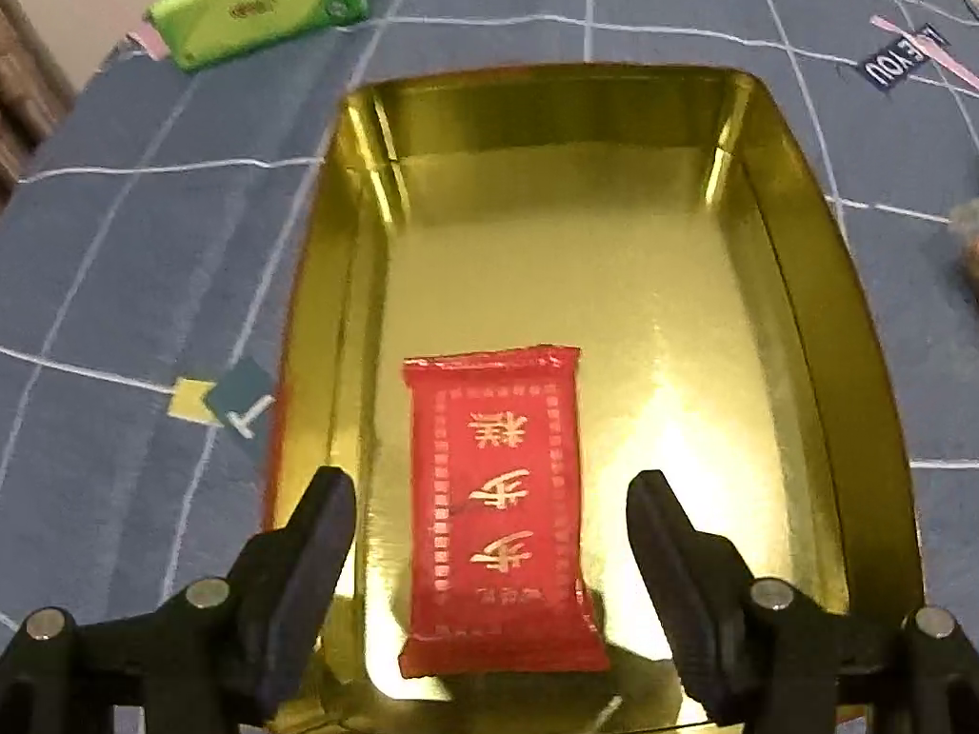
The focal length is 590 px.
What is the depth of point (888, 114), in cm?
26.5
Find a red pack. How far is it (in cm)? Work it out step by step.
Location: (493, 511)
Edges: (412, 512), (580, 508)
Apparent size = √((580 − 412)² + (512 − 508)²) = 168 px
Physical size ≈ 5.2 cm
Depth = focal length × physical size ÷ apparent size = 590 × 5.2 ÷ 168 = 18.3 cm
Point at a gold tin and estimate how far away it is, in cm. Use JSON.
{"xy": [813, 256], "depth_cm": 18.9}
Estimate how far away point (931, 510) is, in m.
0.165
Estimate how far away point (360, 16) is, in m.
0.338
